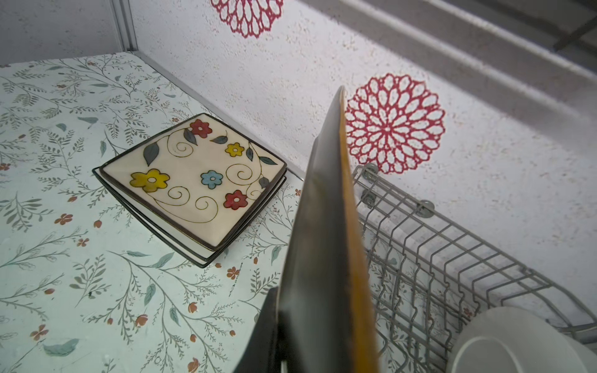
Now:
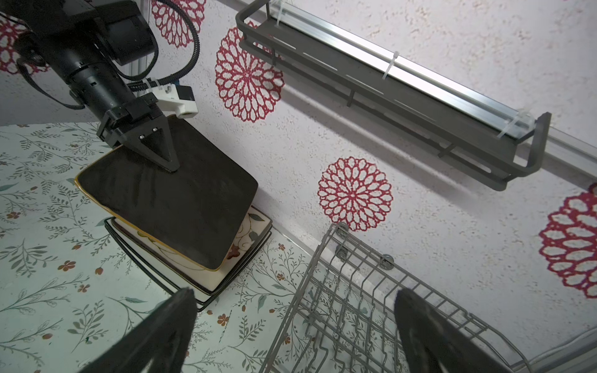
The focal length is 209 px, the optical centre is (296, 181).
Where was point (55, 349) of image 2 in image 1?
[59, 304]
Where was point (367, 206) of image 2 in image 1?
[406, 142]
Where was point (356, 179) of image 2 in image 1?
[394, 106]
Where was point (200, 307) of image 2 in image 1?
[203, 263]
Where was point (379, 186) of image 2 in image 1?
[426, 113]
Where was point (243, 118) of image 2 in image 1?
[245, 34]
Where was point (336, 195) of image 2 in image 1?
[365, 130]
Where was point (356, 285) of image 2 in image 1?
[385, 234]
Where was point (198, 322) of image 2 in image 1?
[206, 276]
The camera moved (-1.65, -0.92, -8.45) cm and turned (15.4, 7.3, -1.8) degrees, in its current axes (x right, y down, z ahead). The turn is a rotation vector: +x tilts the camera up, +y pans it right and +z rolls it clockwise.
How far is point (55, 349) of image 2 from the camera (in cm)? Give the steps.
Match in image 1: (59, 304)
Lens distortion: small, but non-square pixels can throw off triangulation
Estimated depth ~ 23.9 cm
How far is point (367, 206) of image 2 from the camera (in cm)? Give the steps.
Match in image 1: (406, 142)
Lens distortion: small
Without the rotation = (406, 142) rotated by (-15.4, -7.3, 1.8) degrees = (373, 202)
Parallax in x = 373 - 367 = 6 px, too small to triangulate
Estimated depth ~ 48.0 cm
